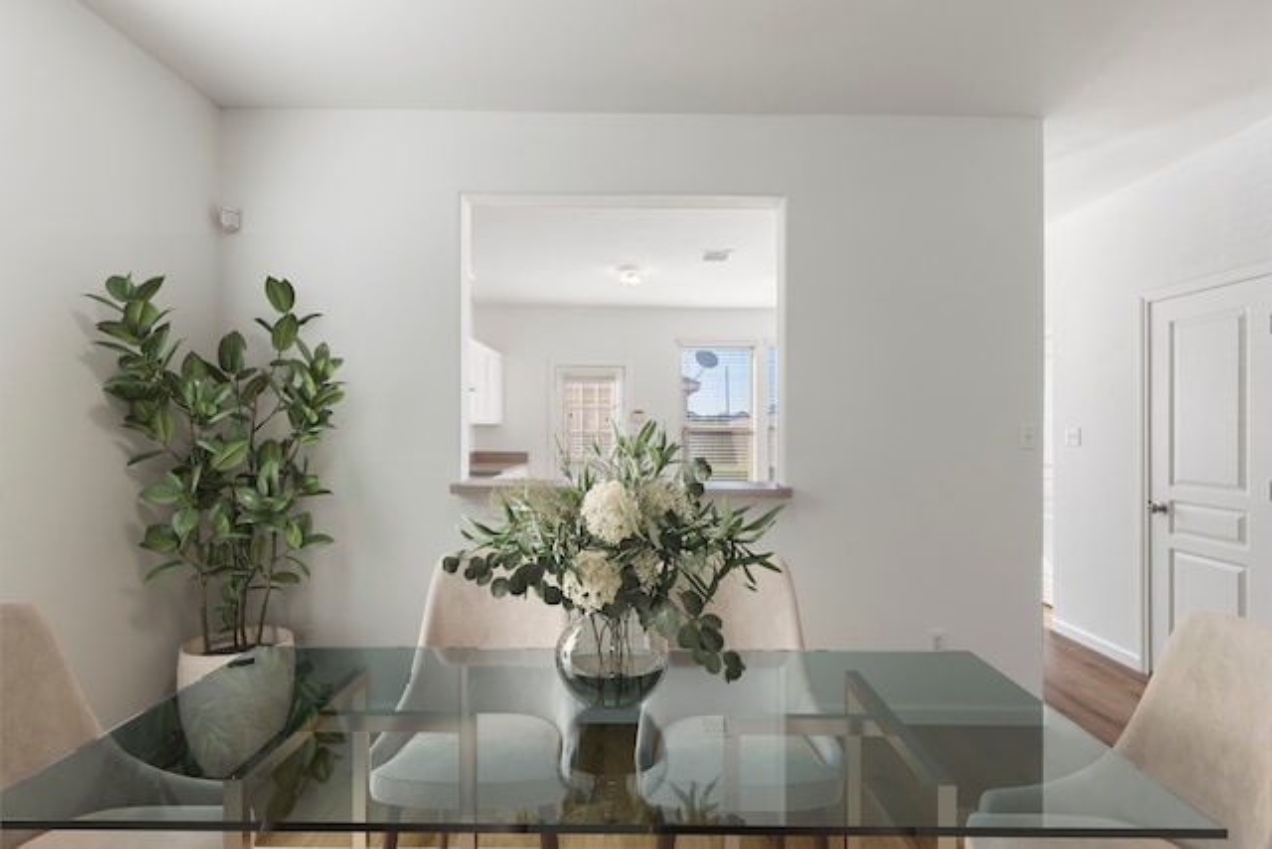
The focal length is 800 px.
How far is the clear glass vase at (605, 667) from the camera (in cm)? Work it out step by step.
Endpoints: (554, 659), (668, 659)
Physical span ~ 22.7 cm
Span in the image = 668 - 554 = 114 px
Depth = focal length * physical span / span in the image = 800 * 22.7 / 114 = 159.3 cm
